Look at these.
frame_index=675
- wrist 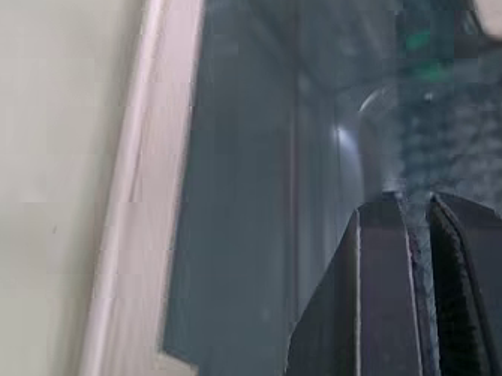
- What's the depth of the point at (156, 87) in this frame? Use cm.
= 21.6
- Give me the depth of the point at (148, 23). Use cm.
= 23.4
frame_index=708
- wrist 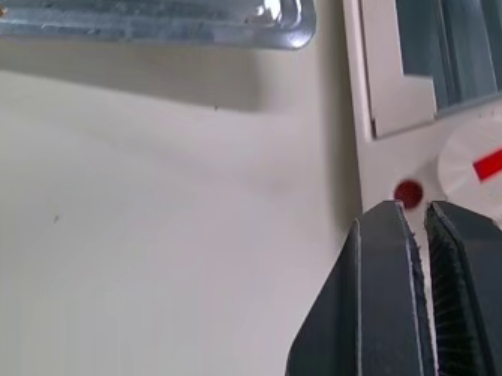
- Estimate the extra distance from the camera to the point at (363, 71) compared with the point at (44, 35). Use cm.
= 9.4
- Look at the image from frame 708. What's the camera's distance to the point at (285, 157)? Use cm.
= 26.6
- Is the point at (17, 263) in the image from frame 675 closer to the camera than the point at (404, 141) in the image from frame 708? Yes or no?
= yes
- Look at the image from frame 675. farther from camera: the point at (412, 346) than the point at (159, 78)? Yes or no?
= no
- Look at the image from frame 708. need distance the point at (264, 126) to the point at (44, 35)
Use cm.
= 11.3
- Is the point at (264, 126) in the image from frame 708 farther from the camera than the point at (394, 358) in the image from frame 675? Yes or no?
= yes
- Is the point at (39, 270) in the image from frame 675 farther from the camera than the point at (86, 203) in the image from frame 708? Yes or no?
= yes
